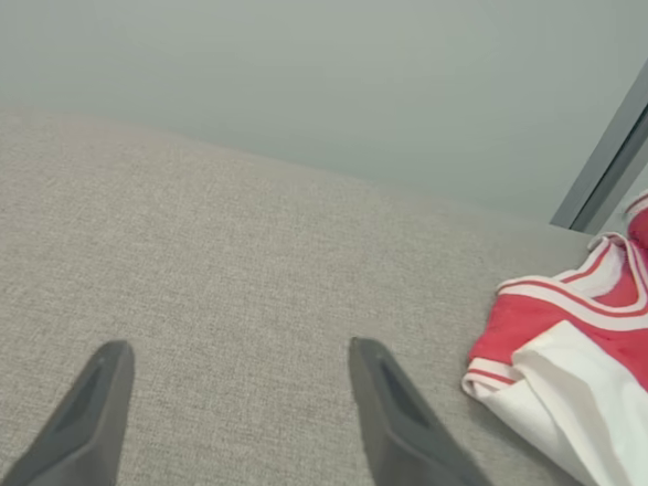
Input: What's the additional depth of point x=612, y=104 compared with point x=328, y=463? Answer in cm. Tell me briefly.
Output: Close to 49.7 cm.
Input: what's the real distance point x=406, y=192 to point x=186, y=45
Answer in cm. Tell me briefly.
Output: Roughly 35.9 cm in a straight line.
Input: Point x=553, y=481 or point x=186, y=45: which one is farther away from the camera? Tell me briefly.
Output: Point x=186, y=45 is further away.
Input: How far from point x=612, y=104 is point x=328, y=463? Answer in cm. Tell me briefly.
Output: Somewhere around 63.7 cm.
Input: Please determine how far apart point x=297, y=278 and point x=372, y=312 are. Answer in cm. Tell me briefly.
Output: Close to 4.1 cm.
Input: how far away is point x=372, y=312 from the camera in this shot
Answer in cm. Tell me briefly.
Output: It's 26.5 cm away.
Input: Estimate the distance between the camera and point x=297, y=278. Answer in cm. Tell me briefly.
Output: Depth: 27.5 cm.
Input: What depth would a depth sensor at the camera report for point x=406, y=192? Answer in cm. Tell me briefly.
Output: Its depth is about 43.4 cm.
